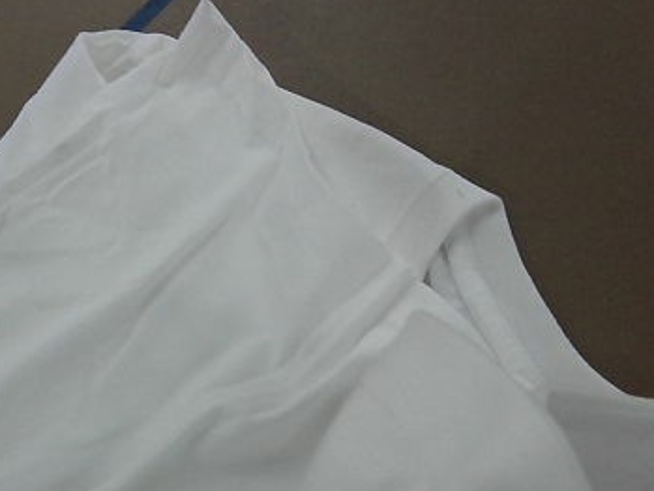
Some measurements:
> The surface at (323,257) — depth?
Close to 14.5 in.
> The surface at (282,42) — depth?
Close to 16.1 in.
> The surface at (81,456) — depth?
Close to 14.3 in.
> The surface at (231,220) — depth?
Close to 15.0 in.
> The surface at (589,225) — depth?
Close to 14.1 in.
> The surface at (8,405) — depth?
Close to 14.8 in.
